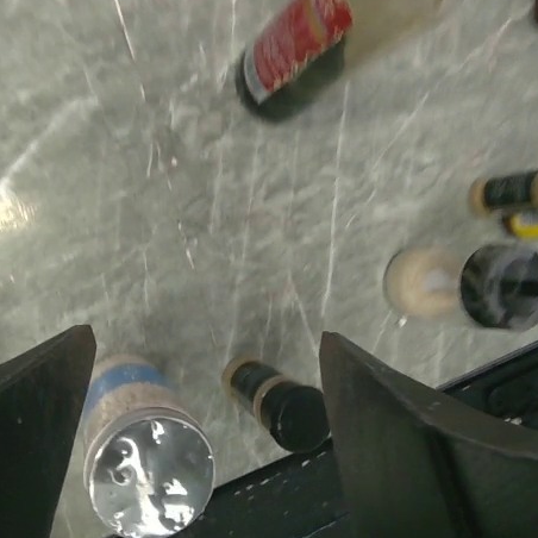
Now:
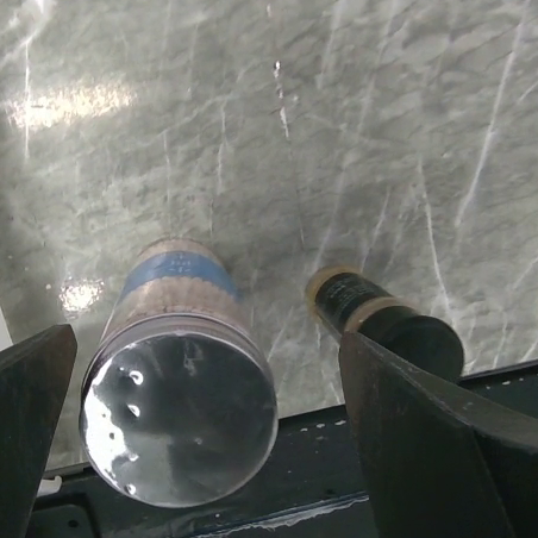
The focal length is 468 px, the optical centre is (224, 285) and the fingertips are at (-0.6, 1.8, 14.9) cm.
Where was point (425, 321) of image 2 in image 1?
[303, 390]
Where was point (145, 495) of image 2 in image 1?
[135, 533]
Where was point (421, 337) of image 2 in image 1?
[301, 402]
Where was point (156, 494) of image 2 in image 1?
[142, 531]
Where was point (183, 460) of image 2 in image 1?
[159, 503]
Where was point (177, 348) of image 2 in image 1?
[147, 427]
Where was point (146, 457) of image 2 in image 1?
[134, 506]
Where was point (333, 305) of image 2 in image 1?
[244, 387]
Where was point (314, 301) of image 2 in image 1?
[230, 386]
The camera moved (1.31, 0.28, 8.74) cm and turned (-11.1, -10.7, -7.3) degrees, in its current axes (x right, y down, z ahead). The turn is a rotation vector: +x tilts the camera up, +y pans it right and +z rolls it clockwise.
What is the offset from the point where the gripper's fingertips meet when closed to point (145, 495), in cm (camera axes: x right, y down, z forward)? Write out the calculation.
In image 1: (135, 533)
Lens distortion: small
Without the rotation = (135, 533) rotated by (11.1, 10.7, 7.3) degrees = (204, 416)
Parallax in y = 416 - 495 = -79 px
Pixels from centre = 416 - 285 = 131 px
Depth = (focal length * move down - pixels from centre * move ahead) / parallax = (468 * 0.28 - 131 * 8.74) / (-79) = (131.04 - 1144.94) / (-79) = -1013.9 / (-79) = 12.8 cm
Right of the camera = (x - centre x) * depth / focal length = (145 - 224) * 12.8 / 468 = -2.2 cm
Down from the camera = (y - centre y) * depth / focal length = (495 - 285) * 12.8 / 468 = 5.7 cm
Offset = (right, down, depth) - fingertips = (-2.2, 5.7, 12.8) - (-0.6, 1.8, 14.9) = (-1.6, 3.9, -2.1) cm
Between the fingers? maybe
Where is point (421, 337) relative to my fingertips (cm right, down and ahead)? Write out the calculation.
In image 1: (301, 402)
Lens distortion: small
Without the rotation = (301, 402) rotated by (11.1, 10.7, 7.3) degrees = (380, 327)
Parallax in x = 380 - 421 = -41 px
Pixels from centre = 380 - 224 = 156 px
Depth = (focal length * move right - pixels from centre * move ahead) / parallax = (468 * 1.31 - 156 * 8.74) / (-41) = (613.08 - 1363.44) / (-41) = -750.36 / (-41) = 18.3 cm
Right of the camera = (x - centre x) * depth / focal length = (421 - 224) * 18.3 / 468 = 7.7 cm
Down from the camera = (y - centre y) * depth / focal length = (337 - 285) * 18.3 / 468 = 2.0 cm
Offset = (right, down, depth) - fingertips = (7.7, 2.0, 18.3) - (-0.6, 1.8, 14.9) = (8.3, 0.2, 3.4) cm
Between the fingers? no
